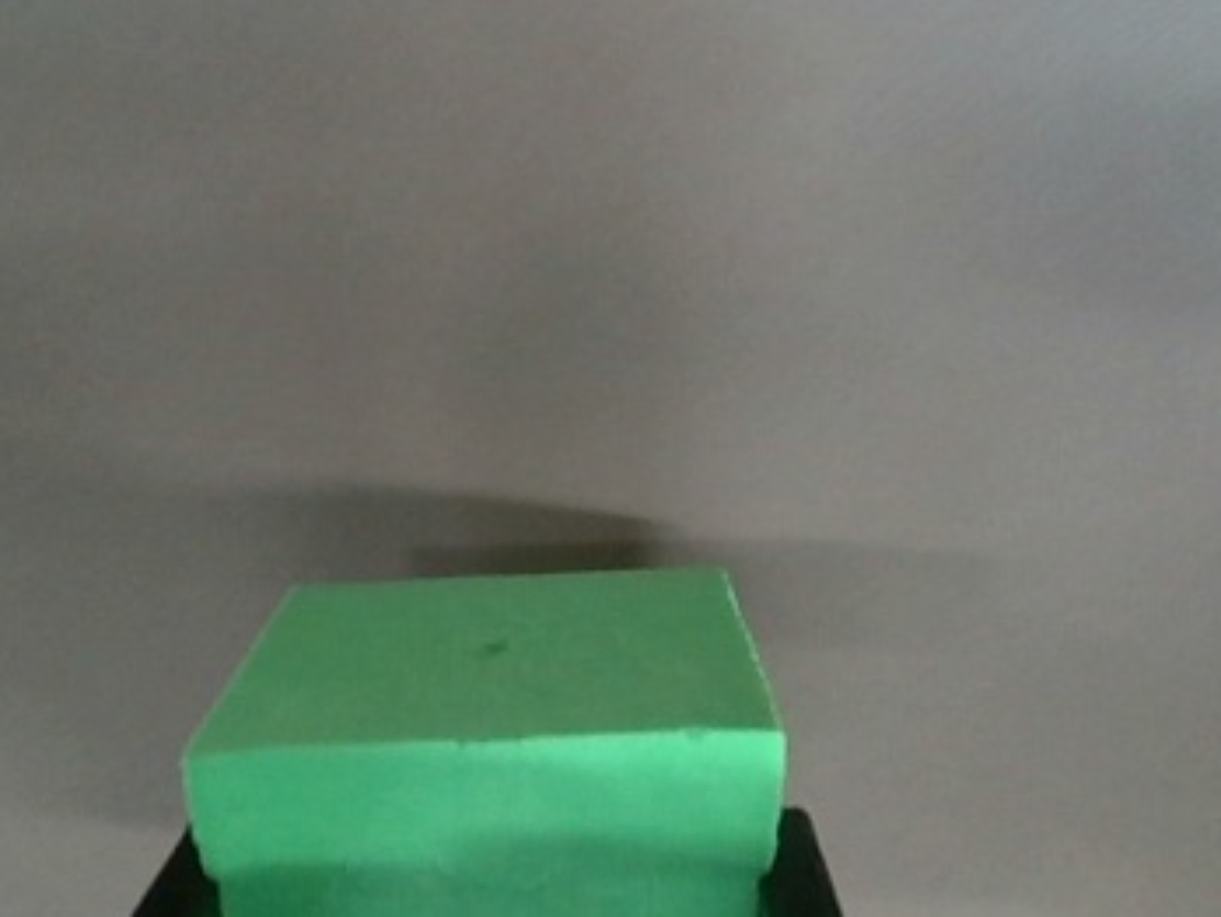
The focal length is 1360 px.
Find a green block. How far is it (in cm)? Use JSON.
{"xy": [484, 799], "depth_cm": 13.3}
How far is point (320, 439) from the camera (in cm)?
20.7
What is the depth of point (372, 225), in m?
0.197
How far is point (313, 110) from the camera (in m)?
0.193
